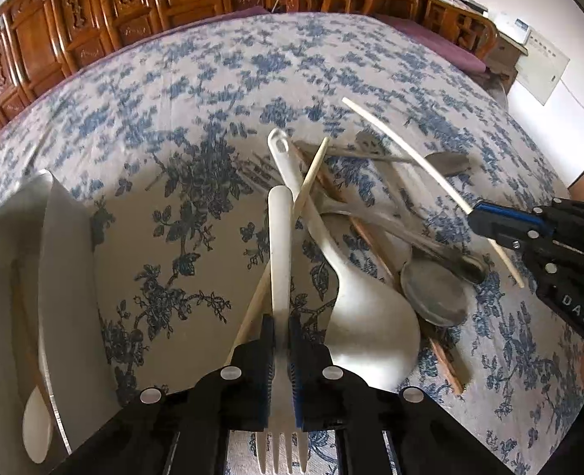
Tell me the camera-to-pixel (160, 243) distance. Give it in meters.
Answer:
0.150
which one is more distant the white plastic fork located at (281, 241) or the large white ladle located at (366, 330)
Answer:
white plastic fork
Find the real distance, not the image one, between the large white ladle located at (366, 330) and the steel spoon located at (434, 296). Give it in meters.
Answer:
0.052
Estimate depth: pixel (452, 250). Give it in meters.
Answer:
0.152
